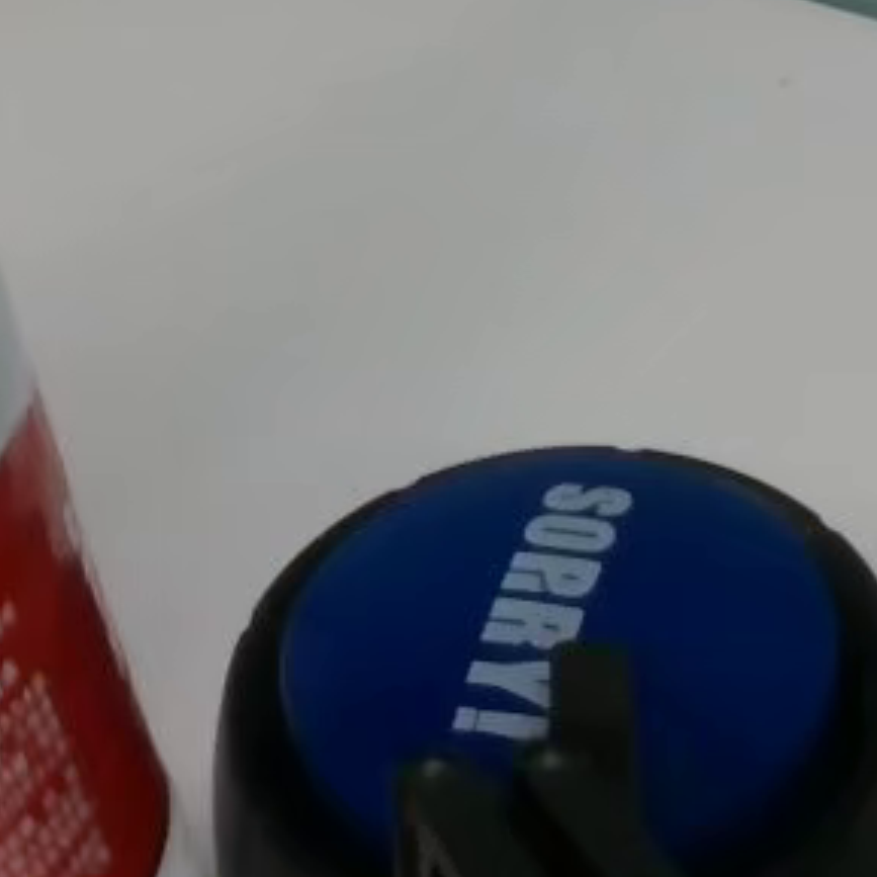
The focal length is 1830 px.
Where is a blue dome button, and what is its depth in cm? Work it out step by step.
Location: (429, 623)
Opposite edges: (283, 650), (839, 655)
Size in pixels = √((839 - 283)² + (655 - 650)²) = 556 px
True size ≈ 6.3 cm
Depth = focal length × true size / size in pixels = 1830 × 6.3 / 556 = 20.7 cm
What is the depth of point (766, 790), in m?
0.187
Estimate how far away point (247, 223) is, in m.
0.363
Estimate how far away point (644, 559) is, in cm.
21.3
